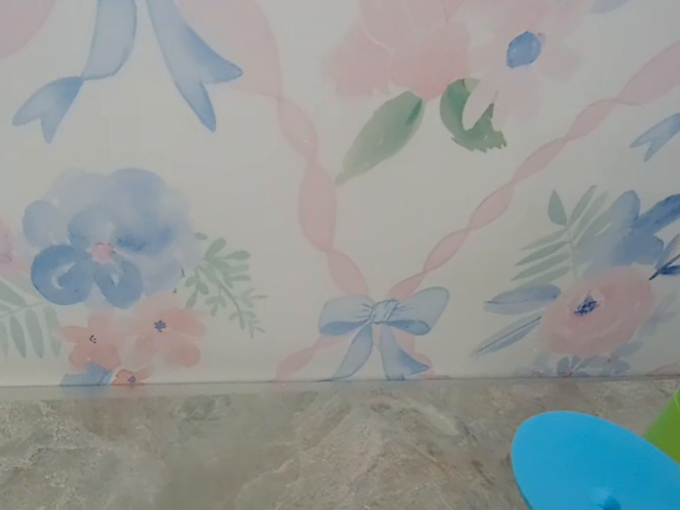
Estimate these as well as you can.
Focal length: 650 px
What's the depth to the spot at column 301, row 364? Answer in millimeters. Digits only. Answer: 709
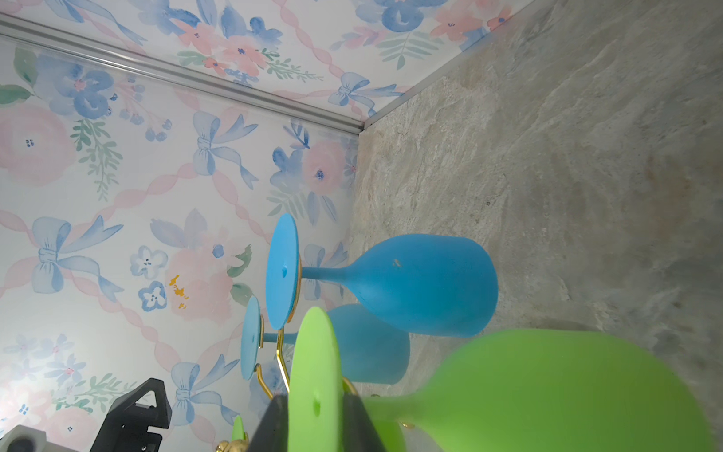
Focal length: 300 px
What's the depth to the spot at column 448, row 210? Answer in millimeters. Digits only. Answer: 509
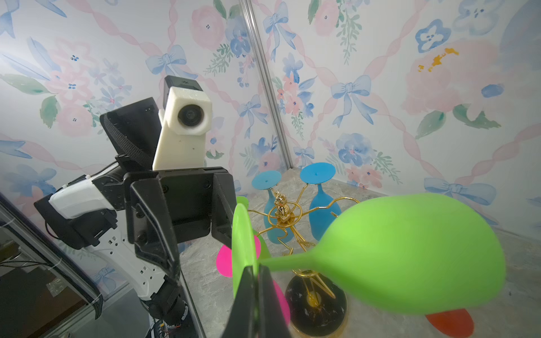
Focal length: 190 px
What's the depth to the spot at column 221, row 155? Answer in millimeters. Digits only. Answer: 872
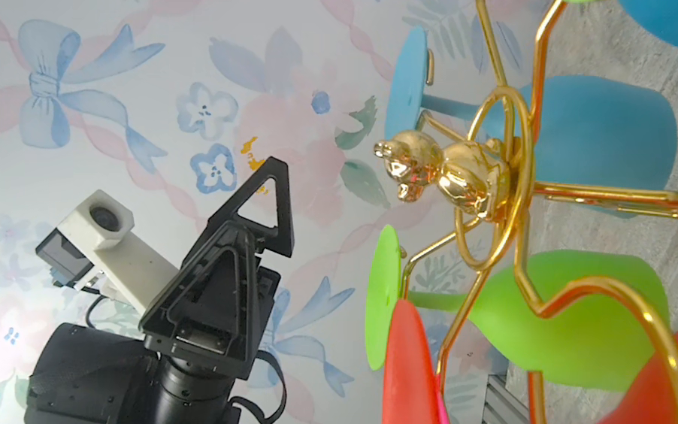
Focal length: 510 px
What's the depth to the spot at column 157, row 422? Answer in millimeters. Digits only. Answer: 404
